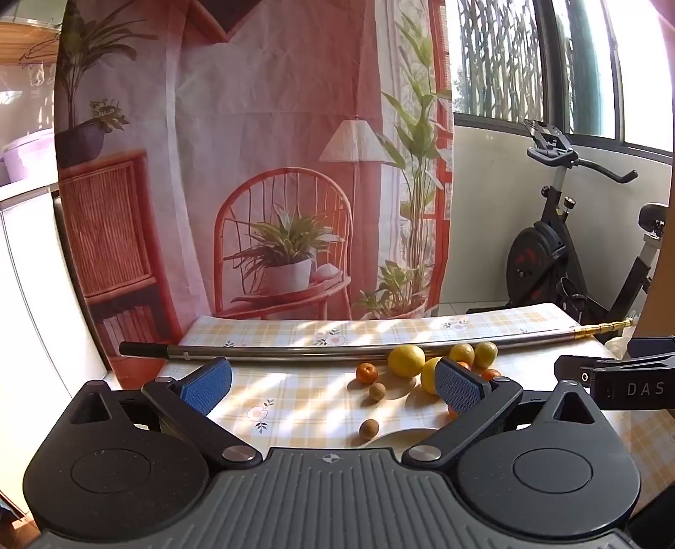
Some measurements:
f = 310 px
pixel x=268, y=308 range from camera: 83.4 centimeters.
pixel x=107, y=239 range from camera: 53.3 centimeters.
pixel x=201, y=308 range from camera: 73.0 centimeters.
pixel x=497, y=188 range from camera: 143.8 centimeters.
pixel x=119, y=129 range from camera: 47.0 centimeters.
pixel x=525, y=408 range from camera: 8.0 centimeters.
